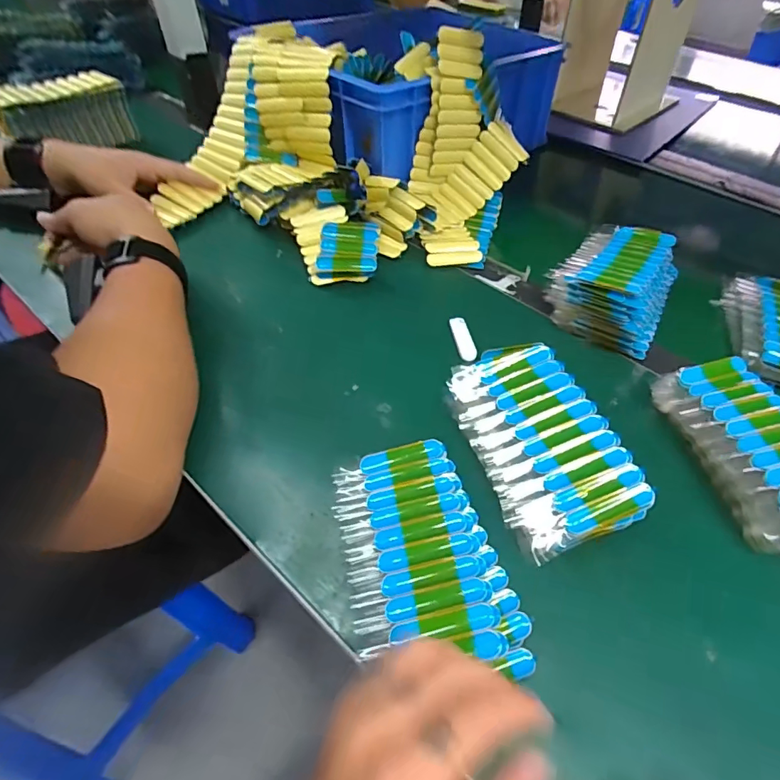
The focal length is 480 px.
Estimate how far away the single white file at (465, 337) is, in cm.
46.1
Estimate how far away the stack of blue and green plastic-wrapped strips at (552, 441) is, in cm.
37.6
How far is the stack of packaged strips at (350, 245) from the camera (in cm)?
52.6
